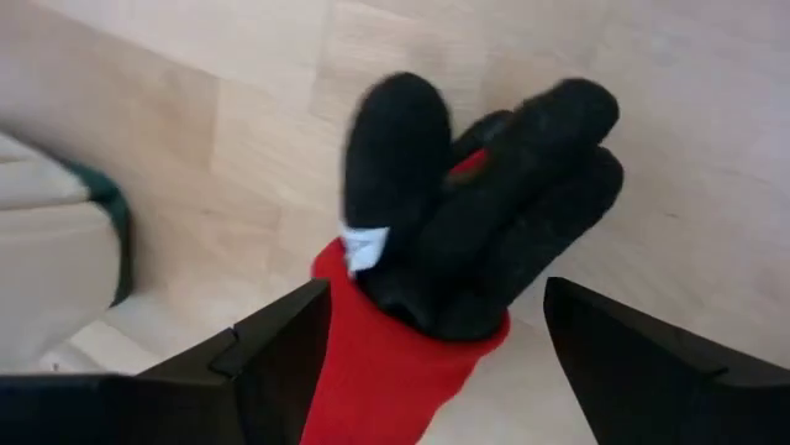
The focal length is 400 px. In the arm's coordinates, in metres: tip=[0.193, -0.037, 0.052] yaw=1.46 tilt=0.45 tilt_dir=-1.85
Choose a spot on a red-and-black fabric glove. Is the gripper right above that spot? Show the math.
Red-and-black fabric glove: pixel (457, 249)
Spot straight below the gripper: (441, 286)
Gap right in the picture ≈ 0.004 m
Gap up in the picture ≈ 0.010 m
Picture right, in the arm's axes = (cos(yaw), sin(yaw)) = (cos(1.46), sin(1.46)) = (0.111, 0.994)
Picture up, in the arm's axes = (-sin(yaw), cos(yaw)) = (-0.994, 0.111)
Move = gap right × picture right + gap up × picture up = 0.004 × (0.111, 0.994) + 0.010 × (-0.994, 0.111) = (-0.009, 0.005) m
Goal = tip + move = (0.193, -0.037) + (-0.009, 0.005) = (0.184, -0.032) m
Distance to move = √((-0.009)² + 0.005²) = 0.010 m
Lined up (within 0.02 m)? 0.010 < 0.02, so yes
